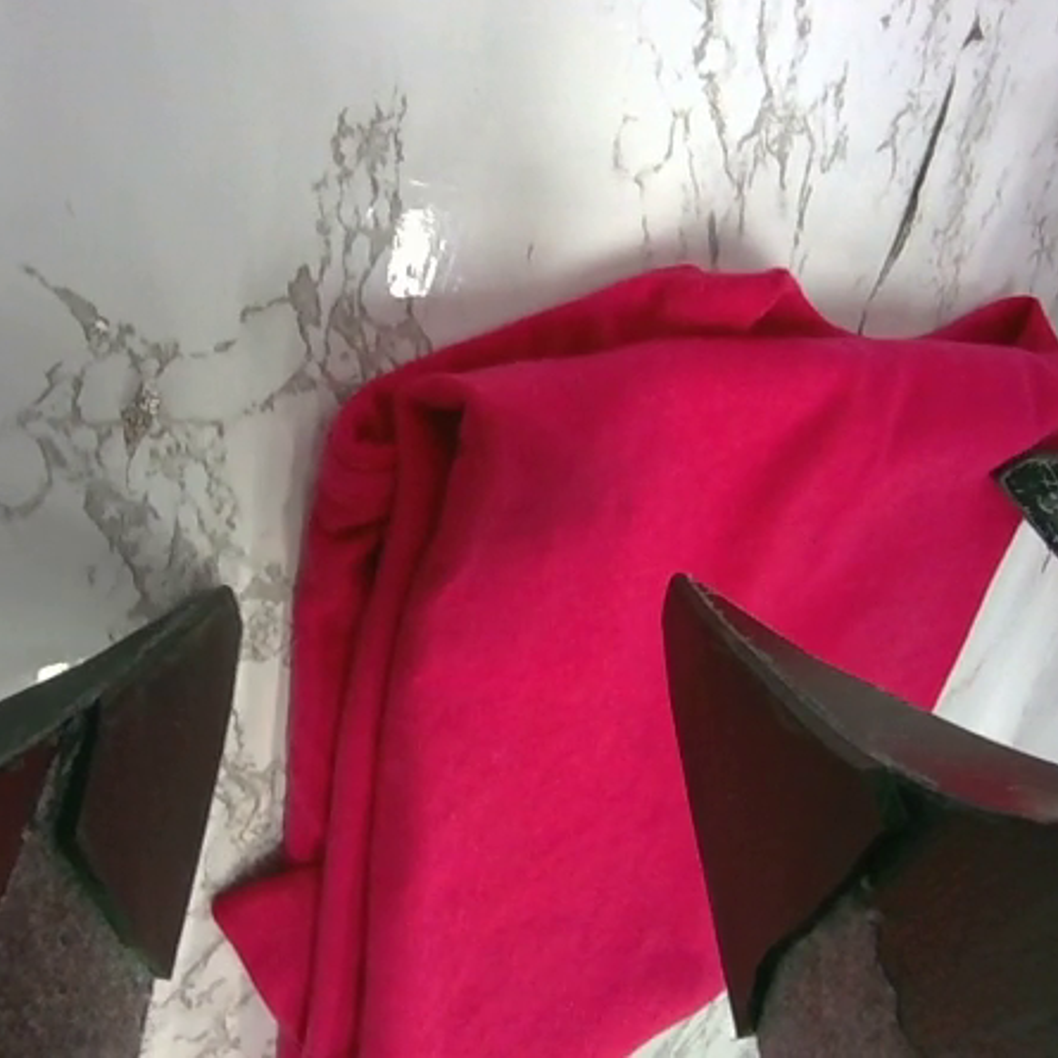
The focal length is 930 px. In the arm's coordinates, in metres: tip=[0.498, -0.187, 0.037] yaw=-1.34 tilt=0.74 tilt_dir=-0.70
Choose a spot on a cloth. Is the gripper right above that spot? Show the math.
Cloth: at (486, 892)
Where the gripper would land: (428, 594)
Offset right in the picture ≈ 0.009 m
Offset up in the picture ≈ -0.074 m
Picture right, in the arm's axes = (cos(yaw), sin(yaw)) = (cos(-1.34), sin(-1.34)) = (0.229, -0.973)
Picture up, in the arm's axes = (-sin(yaw), cos(yaw)) = (0.973, 0.229)
Move = offset right · picture right + offset up · picture up = 0.009 · (0.229, -0.973) + (-0.074) · (0.973, 0.229) = (-0.070, -0.026) m
New position = tip + move = (0.498, -0.187) + (-0.070, -0.026) = (0.428, -0.213) m
Distance to move = √((-0.070)² + (-0.026)²) = 0.075 m
Lined up (within 0.02 m)? 0.075 ≥ 0.02, so no
